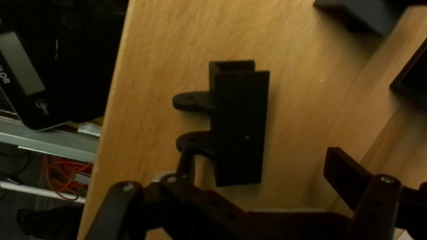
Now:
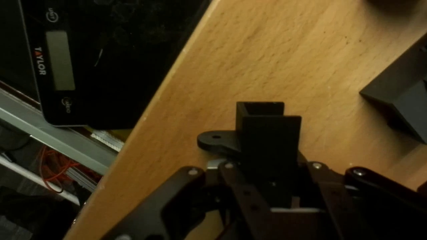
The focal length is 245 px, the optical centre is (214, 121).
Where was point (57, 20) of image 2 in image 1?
[0, 24]
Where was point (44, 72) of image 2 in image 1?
[8, 80]
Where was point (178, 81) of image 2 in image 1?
[133, 43]
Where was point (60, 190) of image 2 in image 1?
[75, 197]
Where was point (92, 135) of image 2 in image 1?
[79, 130]
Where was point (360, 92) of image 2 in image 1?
[314, 4]
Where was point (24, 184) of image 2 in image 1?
[39, 201]
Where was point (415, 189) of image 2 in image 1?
[387, 87]
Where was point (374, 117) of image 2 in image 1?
[333, 27]
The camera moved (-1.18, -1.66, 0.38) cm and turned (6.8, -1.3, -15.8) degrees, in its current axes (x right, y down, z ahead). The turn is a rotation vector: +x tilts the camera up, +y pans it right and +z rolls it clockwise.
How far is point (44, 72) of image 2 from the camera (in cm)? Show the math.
Match in image 1: (8, 80)
Lens distortion: small
Corrected for the turn = (8, 80) rotated by (-6.8, 1.3, 15.8) degrees = (36, 58)
Parallax in y = 58 − 72 = -14 px
Pixels from centre = 58 − 121 = -63 px
Depth = (focal length × move down − pixels from centre × move ahead) / parallax = (245 × (-1.66) − (-63) × 0.38) / (-14) = (-406.7 − (-23.94)) / (-14) = -382.76 / (-14) = 27.3 cm
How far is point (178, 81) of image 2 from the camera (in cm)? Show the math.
Match in image 1: (133, 43)
Lens distortion: small
Corrected for the turn = (133, 43) rotated by (-6.8, 1.3, 15.8) degrees = (161, 57)
Parallax in y = 57 − 81 = -24 px
Pixels from centre = 57 − 121 = -64 px
Depth = (focal length × move down − pixels from centre × move ahead) / parallax = (245 × (-1.66) − (-64) × 0.38) / (-24) = (-406.7 − (-24.32)) / (-24) = -382.38 / (-24) = 15.9 cm
